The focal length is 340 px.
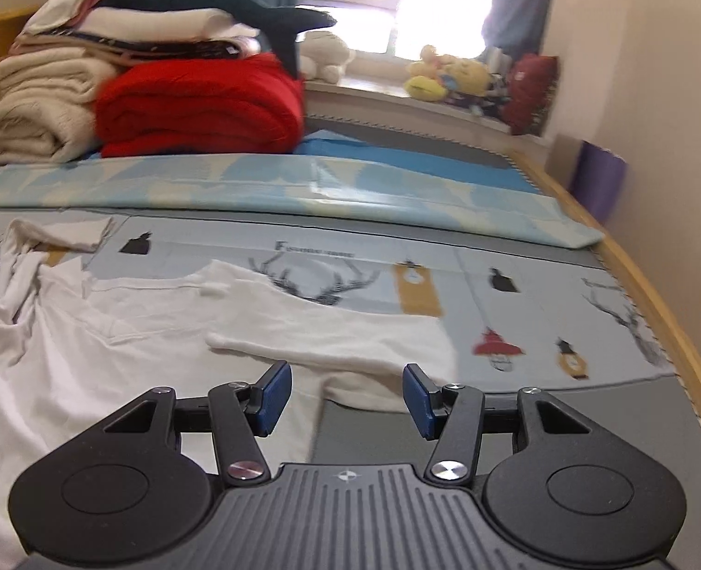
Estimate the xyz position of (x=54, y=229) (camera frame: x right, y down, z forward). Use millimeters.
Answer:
(-525, -100, 440)

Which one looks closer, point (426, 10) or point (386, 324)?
point (386, 324)

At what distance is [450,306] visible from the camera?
1.578 ft

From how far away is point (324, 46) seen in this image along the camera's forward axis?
1.082 metres

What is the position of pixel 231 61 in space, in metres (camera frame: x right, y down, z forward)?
(-0.304, -0.574, 0.714)

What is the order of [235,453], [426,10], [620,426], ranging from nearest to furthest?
[235,453], [620,426], [426,10]

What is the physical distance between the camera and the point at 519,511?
0.139 ft

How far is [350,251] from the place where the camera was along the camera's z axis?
551 millimetres

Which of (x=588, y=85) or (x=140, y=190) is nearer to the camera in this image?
(x=140, y=190)

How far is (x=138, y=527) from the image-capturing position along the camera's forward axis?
0.119 ft

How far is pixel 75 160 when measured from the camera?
27.77 inches

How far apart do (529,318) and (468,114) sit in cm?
101.3

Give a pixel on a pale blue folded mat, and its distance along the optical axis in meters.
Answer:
[352,187], 0.738 meters

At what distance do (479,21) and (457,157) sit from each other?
1215 millimetres

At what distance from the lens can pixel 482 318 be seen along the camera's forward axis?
470mm

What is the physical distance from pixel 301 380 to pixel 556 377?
336 millimetres

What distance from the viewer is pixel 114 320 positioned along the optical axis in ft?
1.162

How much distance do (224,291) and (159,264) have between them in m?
0.128
